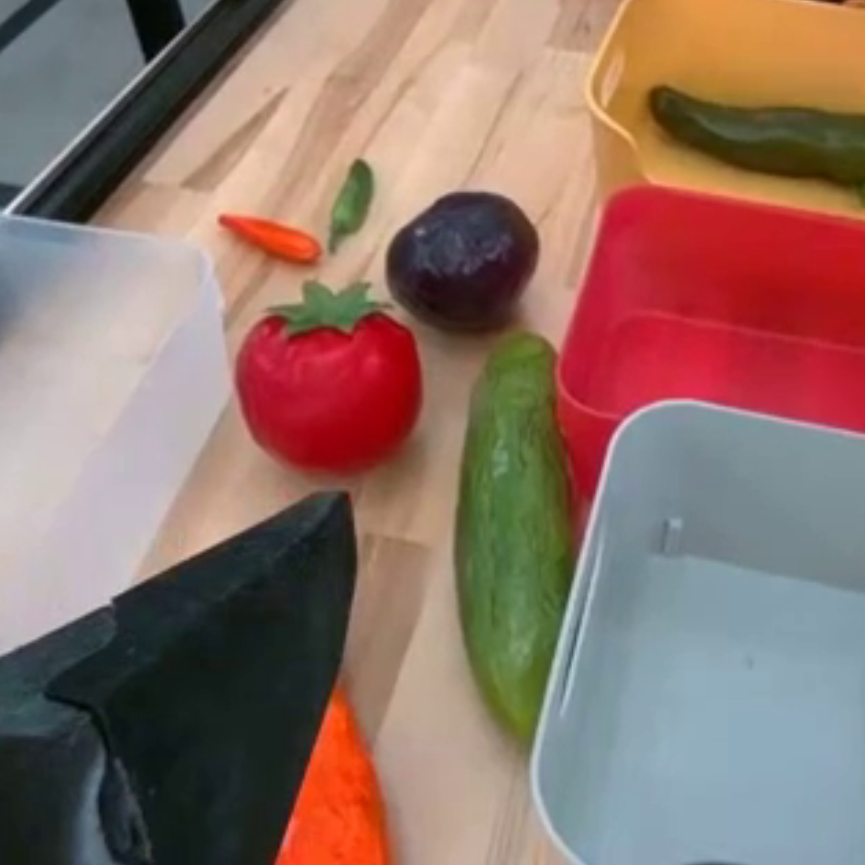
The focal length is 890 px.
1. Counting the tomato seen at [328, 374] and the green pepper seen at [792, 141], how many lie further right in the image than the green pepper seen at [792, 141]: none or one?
none
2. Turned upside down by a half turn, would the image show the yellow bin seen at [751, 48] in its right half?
no
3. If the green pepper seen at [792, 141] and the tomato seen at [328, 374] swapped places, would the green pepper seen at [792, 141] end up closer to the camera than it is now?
yes
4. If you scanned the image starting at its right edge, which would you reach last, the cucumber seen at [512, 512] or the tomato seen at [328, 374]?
the tomato
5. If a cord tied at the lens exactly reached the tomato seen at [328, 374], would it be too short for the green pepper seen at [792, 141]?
yes
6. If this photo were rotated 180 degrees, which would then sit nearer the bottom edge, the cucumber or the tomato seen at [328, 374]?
the tomato
